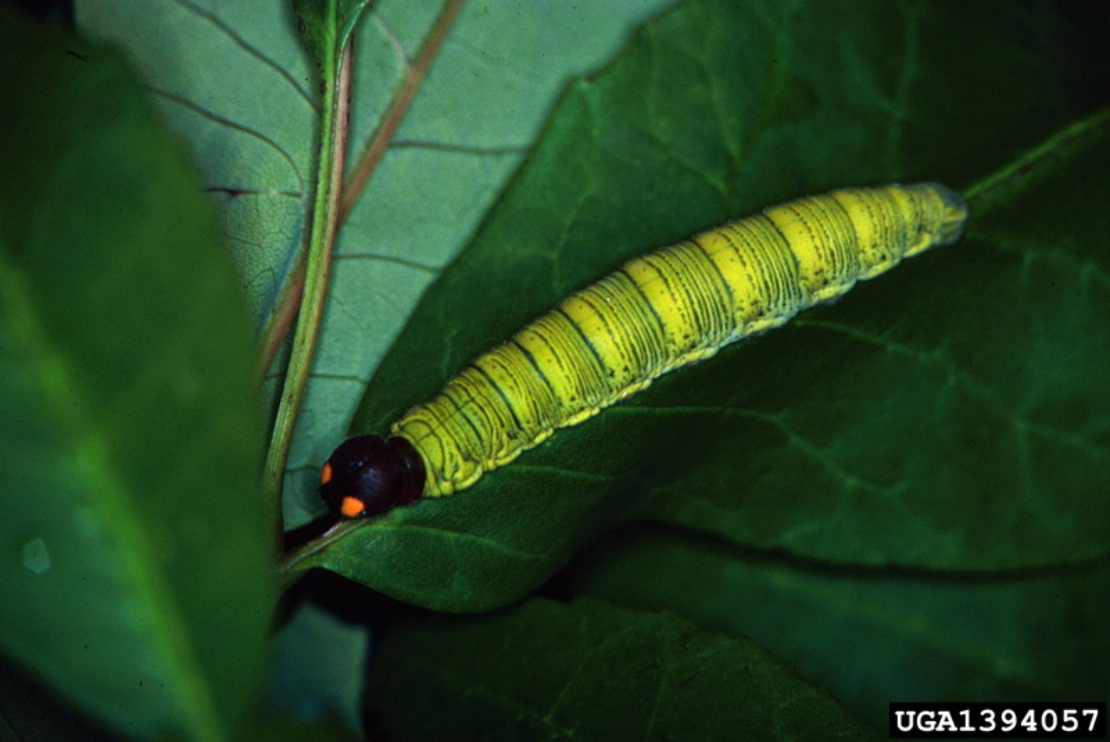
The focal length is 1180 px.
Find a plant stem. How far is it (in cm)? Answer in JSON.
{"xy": [312, 273], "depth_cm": 7.2}
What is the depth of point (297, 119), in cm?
8.3
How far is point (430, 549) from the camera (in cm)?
7.9
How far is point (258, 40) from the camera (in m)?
0.08
